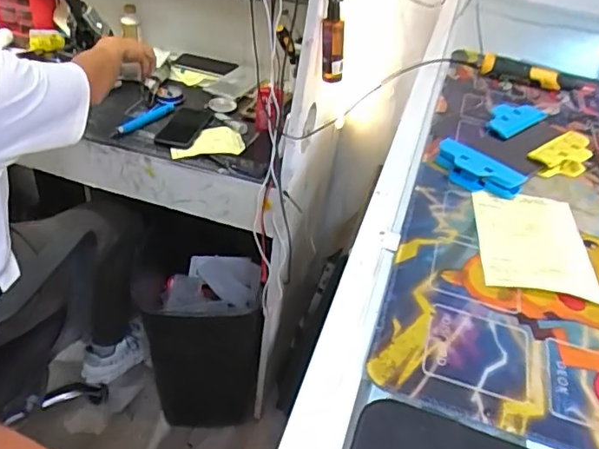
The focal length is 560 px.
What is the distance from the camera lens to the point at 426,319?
455mm

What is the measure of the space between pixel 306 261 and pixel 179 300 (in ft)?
1.165

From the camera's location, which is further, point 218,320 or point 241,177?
point 218,320

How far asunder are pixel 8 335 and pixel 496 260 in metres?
0.903

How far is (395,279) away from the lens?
0.490 meters

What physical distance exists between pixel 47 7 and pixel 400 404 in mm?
1216

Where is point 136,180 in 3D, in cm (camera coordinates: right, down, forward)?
(-33.2, -9.0, 113.0)

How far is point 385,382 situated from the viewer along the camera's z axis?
404 mm

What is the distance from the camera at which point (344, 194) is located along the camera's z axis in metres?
1.570

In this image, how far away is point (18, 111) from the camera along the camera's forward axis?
0.810 m

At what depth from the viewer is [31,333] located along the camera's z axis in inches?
41.69

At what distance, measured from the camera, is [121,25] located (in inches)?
52.37

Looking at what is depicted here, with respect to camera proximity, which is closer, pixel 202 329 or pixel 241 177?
pixel 241 177

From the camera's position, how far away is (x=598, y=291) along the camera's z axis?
49.5 centimetres

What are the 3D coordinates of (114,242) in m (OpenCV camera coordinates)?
(-0.434, 0.043, 1.300)

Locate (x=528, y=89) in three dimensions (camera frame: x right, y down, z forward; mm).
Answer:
(321, -189, 794)

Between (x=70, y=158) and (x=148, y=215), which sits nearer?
(x=70, y=158)

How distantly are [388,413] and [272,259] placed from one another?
76.6 centimetres

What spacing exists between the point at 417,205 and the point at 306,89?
48.2 cm

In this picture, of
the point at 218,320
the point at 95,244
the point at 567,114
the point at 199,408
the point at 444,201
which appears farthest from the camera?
the point at 199,408

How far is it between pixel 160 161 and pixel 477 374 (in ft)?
2.663

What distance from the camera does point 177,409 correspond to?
143.7 centimetres

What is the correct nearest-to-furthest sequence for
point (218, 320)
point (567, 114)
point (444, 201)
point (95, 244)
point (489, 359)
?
1. point (489, 359)
2. point (444, 201)
3. point (567, 114)
4. point (95, 244)
5. point (218, 320)
